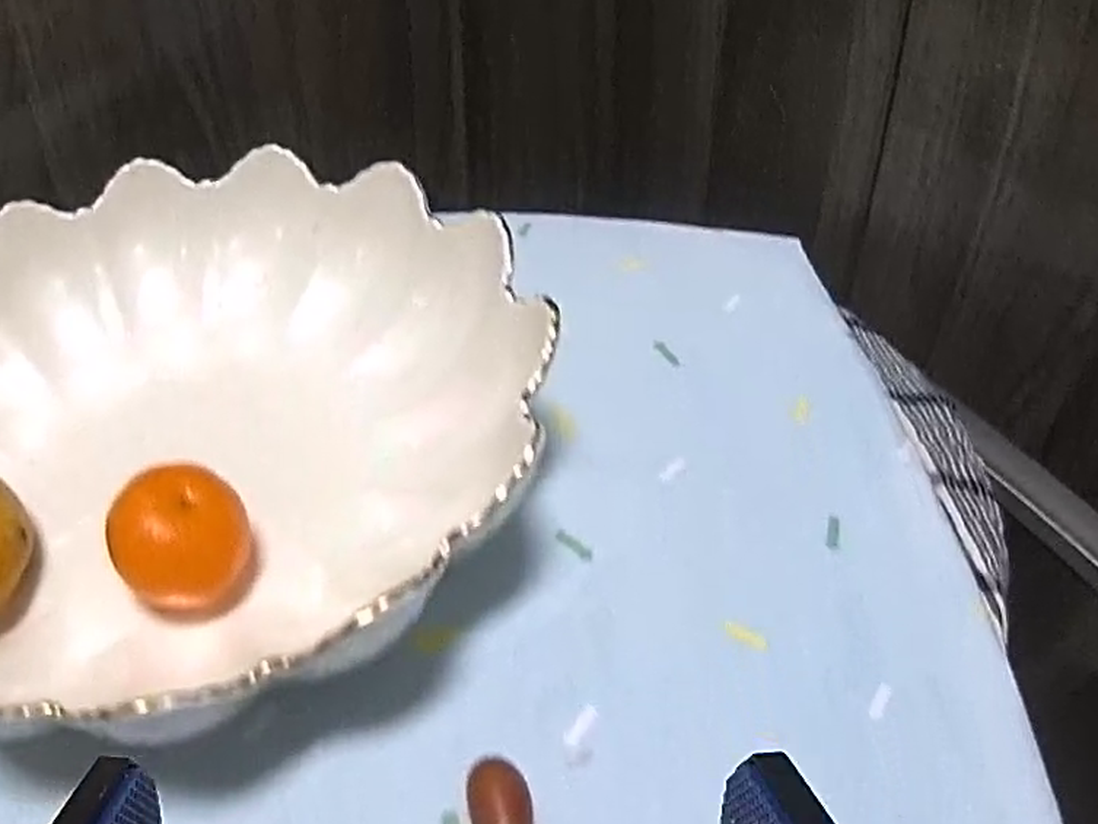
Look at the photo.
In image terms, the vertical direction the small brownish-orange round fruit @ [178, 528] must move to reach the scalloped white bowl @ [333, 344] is up.
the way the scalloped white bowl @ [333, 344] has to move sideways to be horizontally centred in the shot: right.
